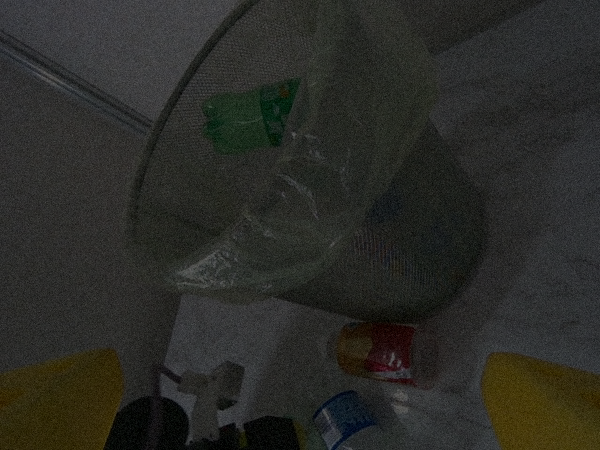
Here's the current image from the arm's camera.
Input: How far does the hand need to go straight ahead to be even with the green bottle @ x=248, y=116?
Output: about 29.1 centimetres
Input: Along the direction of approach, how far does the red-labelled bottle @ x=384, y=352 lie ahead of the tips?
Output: about 20.3 centimetres
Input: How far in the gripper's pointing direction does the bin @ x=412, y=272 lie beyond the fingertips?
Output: about 20.2 centimetres
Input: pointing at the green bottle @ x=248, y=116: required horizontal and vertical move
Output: left 5.2 centimetres, up 2.2 centimetres
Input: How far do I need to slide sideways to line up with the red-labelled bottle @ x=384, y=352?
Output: right 7.9 centimetres
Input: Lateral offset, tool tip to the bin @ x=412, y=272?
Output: right 9.4 centimetres
